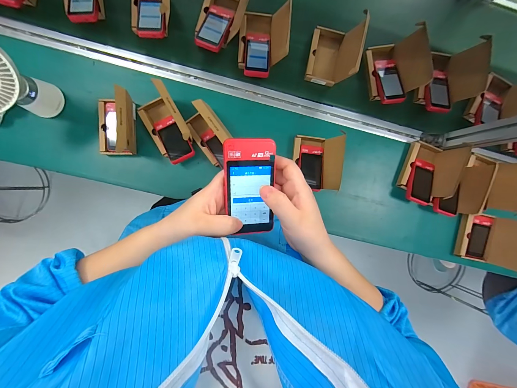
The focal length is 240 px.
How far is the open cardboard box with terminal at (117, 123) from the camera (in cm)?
57.1
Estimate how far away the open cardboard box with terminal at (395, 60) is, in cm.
66.9
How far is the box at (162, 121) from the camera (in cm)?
58.5
